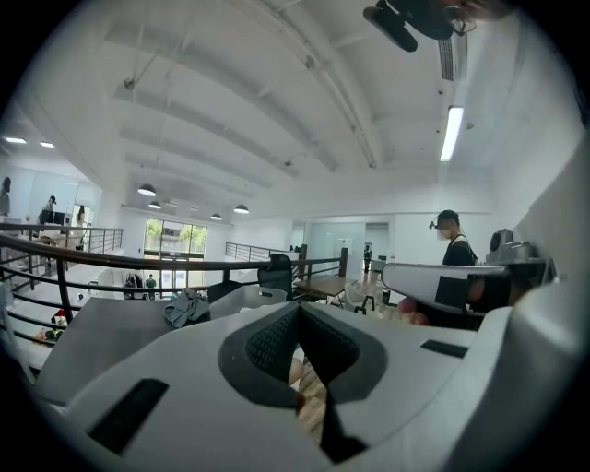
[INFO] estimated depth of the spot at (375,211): 3.21 m
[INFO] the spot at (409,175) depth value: 2.77 m
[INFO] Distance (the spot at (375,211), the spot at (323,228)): 2.78 m
